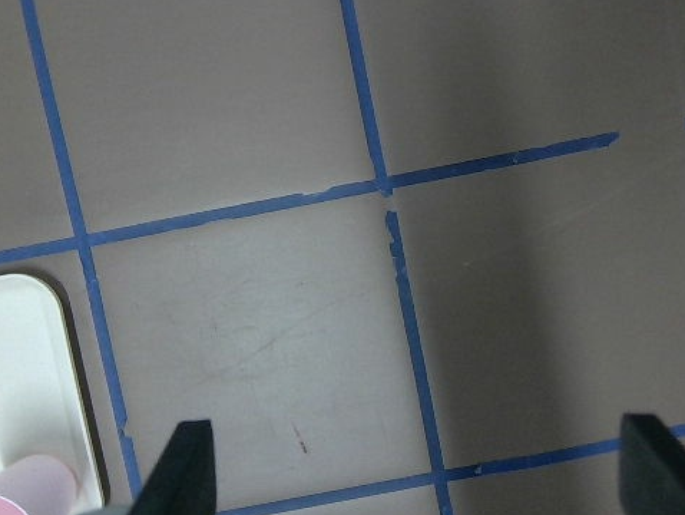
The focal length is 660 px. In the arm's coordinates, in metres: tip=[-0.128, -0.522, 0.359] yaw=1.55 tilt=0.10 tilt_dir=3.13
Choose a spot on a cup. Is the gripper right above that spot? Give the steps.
Cup: at (29, 498)
Where the gripper would land: (383, 260)
Offset right in the image ≈ -0.252 m
Offset up in the image ≈ -0.156 m
Image right, in the arm's axes = (cos(yaw), sin(yaw)) = (cos(1.55), sin(1.55)) = (0.021, 1.000)
Image up, in the arm's axes = (-sin(yaw), cos(yaw)) = (-1.000, 0.021)
Move = offset right × image right + offset up × image up = -0.252 × (0.021, 1.000) + (-0.156) × (-1.000, 0.021) = (0.151, -0.255) m
Target = tip + move = (-0.128, -0.522) + (0.151, -0.255) = (0.023, -0.777) m
Distance to move = √(0.151² + (-0.255)²) = 0.296 m
Lined up (within 0.02 m)? 0.296 ≥ 0.02, so no
